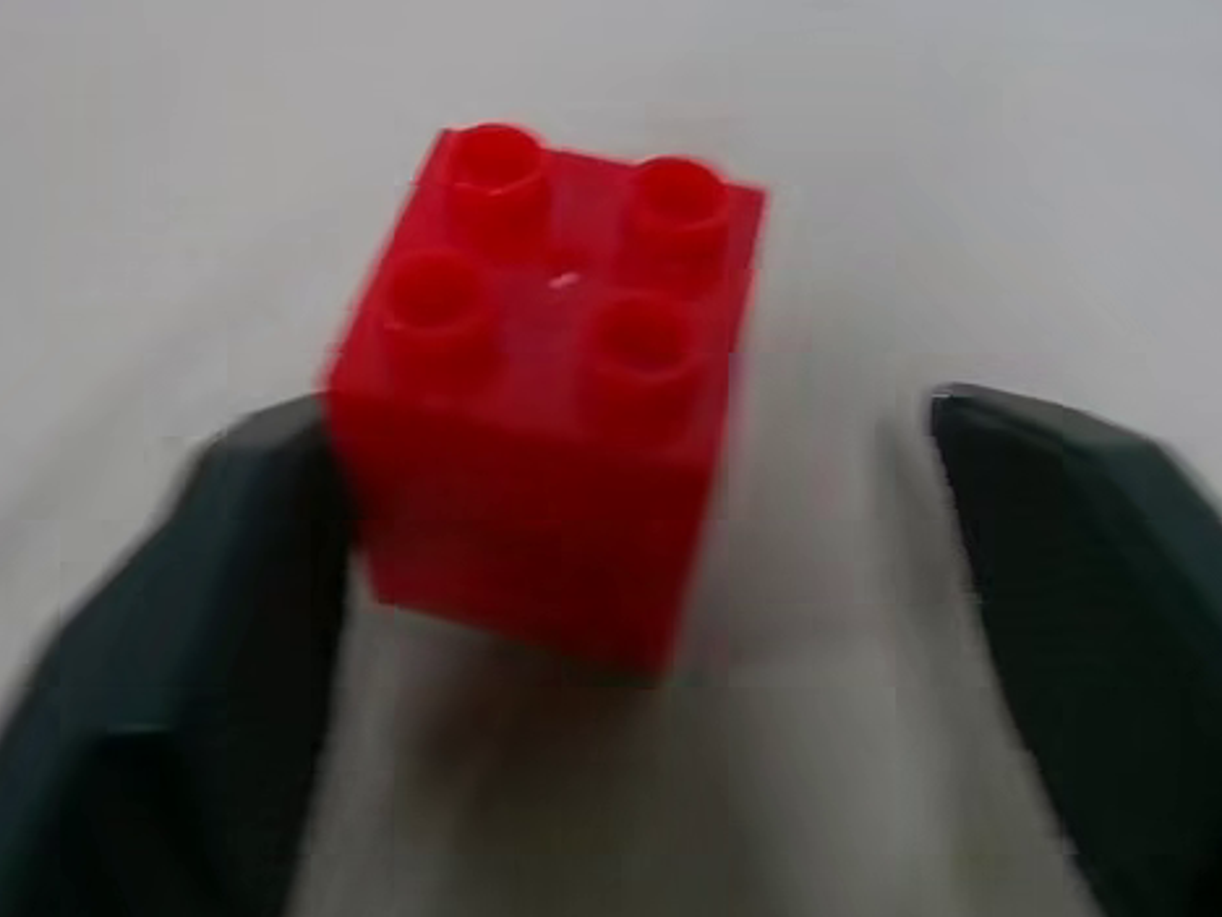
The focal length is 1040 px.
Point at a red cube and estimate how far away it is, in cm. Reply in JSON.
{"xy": [528, 374], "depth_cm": 7.8}
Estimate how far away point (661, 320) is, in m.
0.078
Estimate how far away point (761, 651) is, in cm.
9.8
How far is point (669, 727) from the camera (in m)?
0.094
